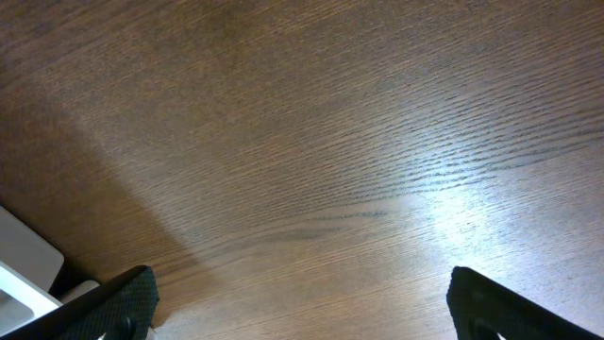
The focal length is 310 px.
**Give me the direct distance from the spot at (233,131) to the spot at (394,140). Answer in metres.**
0.100

**Identify the one closer to the camera: the spot at (233,131) or the spot at (345,24).**
spot at (345,24)

**From the camera, how far is the spot at (463,216), in metres?**
0.220

**distance from the spot at (383,182) to the spot at (509,123), in metres?**
0.085

**Tell me the distance from the viewpoint to the spot at (509,123). Answer in metres.**
0.189

**Distance of the spot at (383,182) from the lens, in metres?**
0.207

